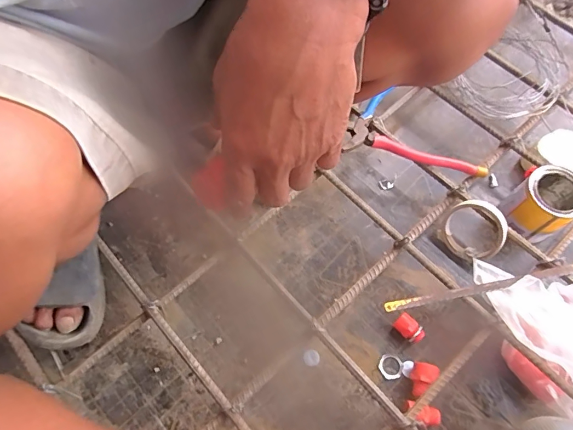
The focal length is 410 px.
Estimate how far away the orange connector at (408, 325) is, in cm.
58.4
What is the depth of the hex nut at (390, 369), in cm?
56.7
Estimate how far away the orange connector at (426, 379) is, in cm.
54.8
